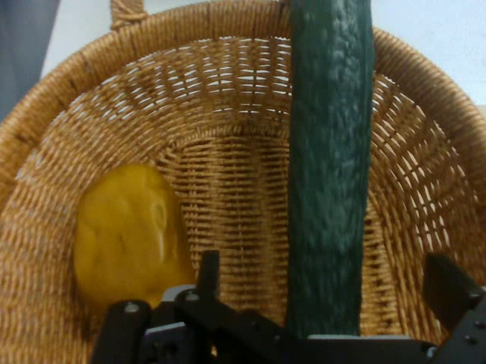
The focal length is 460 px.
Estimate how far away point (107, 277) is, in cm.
22.6
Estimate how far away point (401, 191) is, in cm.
26.9
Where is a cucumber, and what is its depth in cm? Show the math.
Location: (332, 51)
Edge pixels: (289, 168), (367, 169)
Span in the image = √((367 − 289)² + (169 − 168)²) = 78 px
Real span ≈ 3.5 cm
Distance from the camera = focal length × real span / span in the image = 460 × 3.5 / 78 = 20.6 cm
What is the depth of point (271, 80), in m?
0.295
